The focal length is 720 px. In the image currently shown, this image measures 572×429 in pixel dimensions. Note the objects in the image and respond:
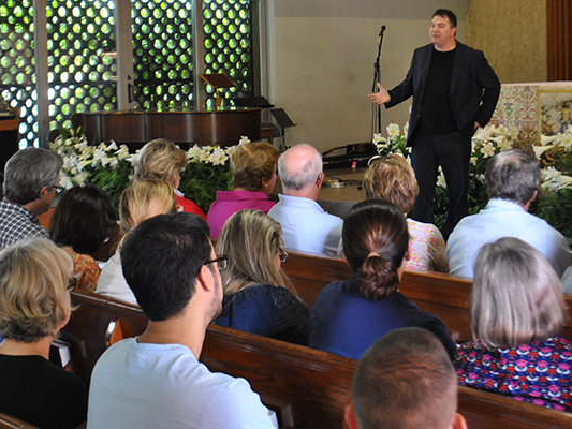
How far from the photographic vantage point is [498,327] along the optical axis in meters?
1.51

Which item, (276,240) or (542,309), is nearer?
(542,309)

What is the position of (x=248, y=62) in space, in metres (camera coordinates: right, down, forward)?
(-0.50, -2.01, 9.47)

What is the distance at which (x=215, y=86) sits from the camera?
7.79 meters

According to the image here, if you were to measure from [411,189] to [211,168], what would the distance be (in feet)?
7.38

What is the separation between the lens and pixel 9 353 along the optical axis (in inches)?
67.0

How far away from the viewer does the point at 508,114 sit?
19.5ft

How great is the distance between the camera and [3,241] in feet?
9.42

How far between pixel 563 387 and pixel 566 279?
79 cm

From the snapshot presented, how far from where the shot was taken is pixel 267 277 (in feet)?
6.64

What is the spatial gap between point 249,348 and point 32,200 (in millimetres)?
1741

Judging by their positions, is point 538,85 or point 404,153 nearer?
point 404,153

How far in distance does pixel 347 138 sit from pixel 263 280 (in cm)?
819

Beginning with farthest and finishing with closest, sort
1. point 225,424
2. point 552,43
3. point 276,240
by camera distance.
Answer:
point 552,43, point 276,240, point 225,424

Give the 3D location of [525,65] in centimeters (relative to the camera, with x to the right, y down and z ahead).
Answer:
(328, -204, 975)

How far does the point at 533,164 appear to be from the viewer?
259 cm

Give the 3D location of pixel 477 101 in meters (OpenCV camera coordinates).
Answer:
(1.16, -0.69, 4.32)

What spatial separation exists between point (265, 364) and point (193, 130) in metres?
5.14

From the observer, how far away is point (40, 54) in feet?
25.3

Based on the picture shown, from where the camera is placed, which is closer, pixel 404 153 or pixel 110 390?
pixel 110 390

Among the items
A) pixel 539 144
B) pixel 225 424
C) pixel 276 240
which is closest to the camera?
pixel 225 424

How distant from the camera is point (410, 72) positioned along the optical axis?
4.57m

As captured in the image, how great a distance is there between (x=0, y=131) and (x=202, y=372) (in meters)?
6.12
